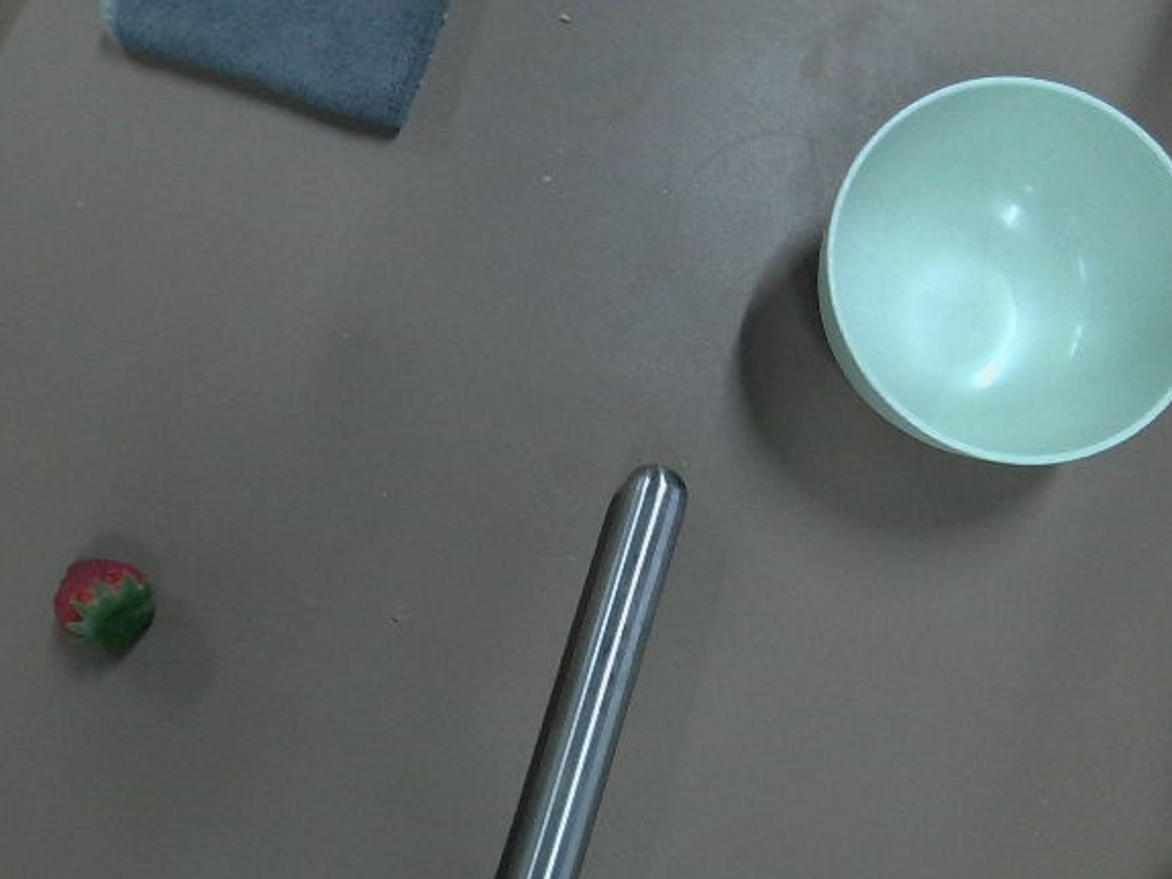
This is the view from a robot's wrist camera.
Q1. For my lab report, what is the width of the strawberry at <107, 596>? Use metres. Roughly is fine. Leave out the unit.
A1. 0.03

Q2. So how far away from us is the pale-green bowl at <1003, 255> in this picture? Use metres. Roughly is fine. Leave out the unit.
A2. 0.36

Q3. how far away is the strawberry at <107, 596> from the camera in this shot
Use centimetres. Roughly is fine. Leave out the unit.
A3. 32

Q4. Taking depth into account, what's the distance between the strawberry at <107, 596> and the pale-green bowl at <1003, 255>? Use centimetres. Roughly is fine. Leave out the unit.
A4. 35

